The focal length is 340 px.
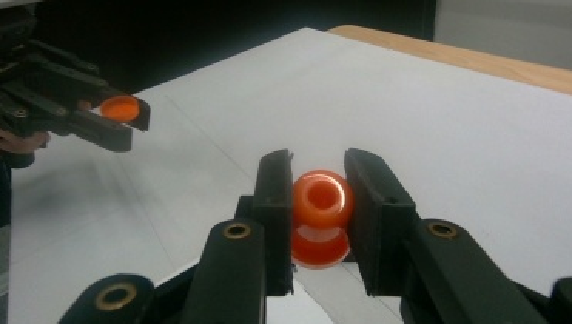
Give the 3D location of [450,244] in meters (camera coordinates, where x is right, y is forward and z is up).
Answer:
(0.032, 0.065, -0.016)

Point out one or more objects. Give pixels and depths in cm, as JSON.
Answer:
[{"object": "small orange bottle", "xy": [323, 216], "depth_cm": 9.0}]

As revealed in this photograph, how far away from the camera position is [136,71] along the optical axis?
62.8 cm

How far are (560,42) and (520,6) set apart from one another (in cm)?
20.9

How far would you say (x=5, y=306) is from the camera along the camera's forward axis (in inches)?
42.24

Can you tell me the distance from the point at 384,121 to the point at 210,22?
508mm

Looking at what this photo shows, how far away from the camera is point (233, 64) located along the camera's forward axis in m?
0.528

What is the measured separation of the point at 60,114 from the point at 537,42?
169.6 centimetres

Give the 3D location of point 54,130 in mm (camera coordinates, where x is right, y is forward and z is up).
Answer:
(-163, 235, 22)

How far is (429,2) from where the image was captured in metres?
1.472

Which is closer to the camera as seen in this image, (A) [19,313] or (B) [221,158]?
(A) [19,313]

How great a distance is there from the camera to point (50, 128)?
0.768 ft

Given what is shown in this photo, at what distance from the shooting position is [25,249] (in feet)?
0.923

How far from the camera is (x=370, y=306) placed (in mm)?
195

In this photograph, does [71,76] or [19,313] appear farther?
[71,76]

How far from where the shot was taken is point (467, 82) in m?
0.378

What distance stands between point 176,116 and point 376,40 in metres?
0.359

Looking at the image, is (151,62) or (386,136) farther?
(151,62)
